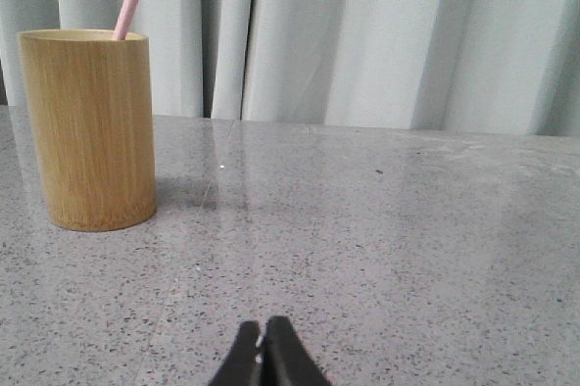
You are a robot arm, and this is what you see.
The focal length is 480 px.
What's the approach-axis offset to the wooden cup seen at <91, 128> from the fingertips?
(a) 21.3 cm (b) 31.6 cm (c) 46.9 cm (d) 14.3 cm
a
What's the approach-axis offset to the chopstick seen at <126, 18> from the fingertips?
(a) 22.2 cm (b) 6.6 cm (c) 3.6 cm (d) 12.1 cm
a
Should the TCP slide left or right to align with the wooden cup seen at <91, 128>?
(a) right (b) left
b
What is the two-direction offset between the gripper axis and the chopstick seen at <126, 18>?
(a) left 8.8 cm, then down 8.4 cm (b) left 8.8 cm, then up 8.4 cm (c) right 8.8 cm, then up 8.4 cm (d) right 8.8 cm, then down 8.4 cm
b
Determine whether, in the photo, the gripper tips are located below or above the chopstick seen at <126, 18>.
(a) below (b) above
a
